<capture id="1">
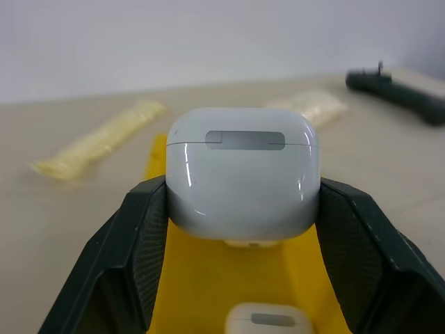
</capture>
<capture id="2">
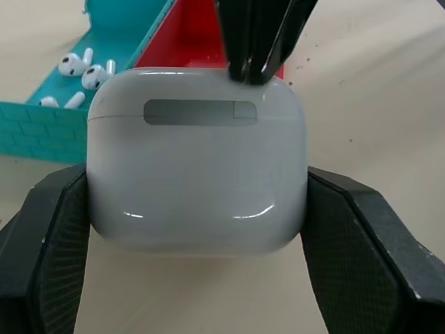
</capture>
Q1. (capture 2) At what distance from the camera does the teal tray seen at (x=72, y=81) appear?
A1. About 27 cm from the camera.

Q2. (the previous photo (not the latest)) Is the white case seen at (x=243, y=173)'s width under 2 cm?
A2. no

